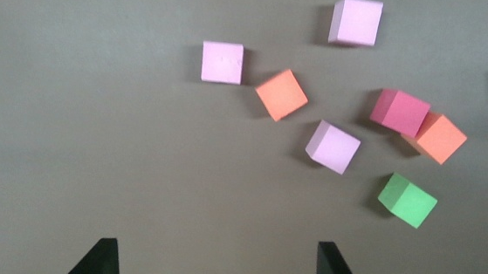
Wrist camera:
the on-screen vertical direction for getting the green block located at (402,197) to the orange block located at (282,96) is up
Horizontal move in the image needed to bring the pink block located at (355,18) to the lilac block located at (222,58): left.
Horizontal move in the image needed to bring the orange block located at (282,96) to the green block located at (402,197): right.
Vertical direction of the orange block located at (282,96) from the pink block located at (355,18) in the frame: down
